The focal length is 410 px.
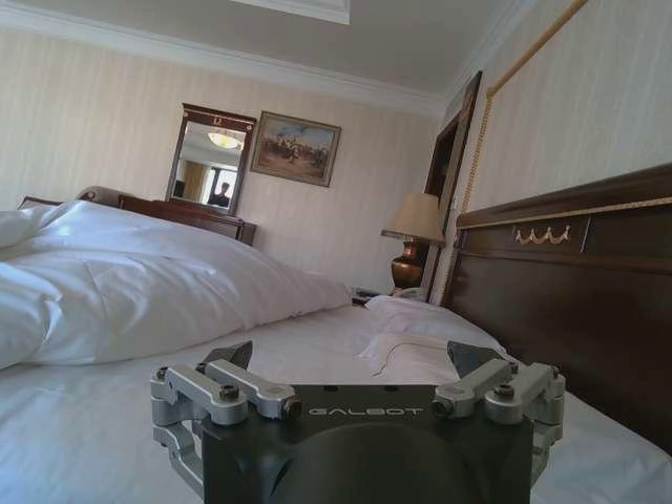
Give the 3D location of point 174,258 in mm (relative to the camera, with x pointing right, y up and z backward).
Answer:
(-370, -10, -977)

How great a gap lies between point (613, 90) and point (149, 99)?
406.7 cm

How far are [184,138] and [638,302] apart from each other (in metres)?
4.02

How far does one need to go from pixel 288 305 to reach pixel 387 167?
2.96m

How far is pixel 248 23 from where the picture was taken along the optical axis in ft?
11.09

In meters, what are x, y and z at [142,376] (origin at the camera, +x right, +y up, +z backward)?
(-0.339, -0.220, -0.738)

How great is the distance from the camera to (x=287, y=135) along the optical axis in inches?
159.13

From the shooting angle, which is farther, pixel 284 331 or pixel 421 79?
pixel 421 79

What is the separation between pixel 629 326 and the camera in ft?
2.83

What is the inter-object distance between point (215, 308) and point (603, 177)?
1.11m

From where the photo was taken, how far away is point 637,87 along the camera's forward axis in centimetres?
107.2

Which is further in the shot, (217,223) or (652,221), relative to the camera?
(217,223)

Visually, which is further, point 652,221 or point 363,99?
point 363,99

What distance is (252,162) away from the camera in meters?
4.06

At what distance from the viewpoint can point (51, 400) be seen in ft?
1.94

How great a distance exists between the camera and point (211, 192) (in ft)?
13.34

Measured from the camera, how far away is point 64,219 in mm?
913

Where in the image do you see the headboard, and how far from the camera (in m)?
(588, 284), 1.031 m
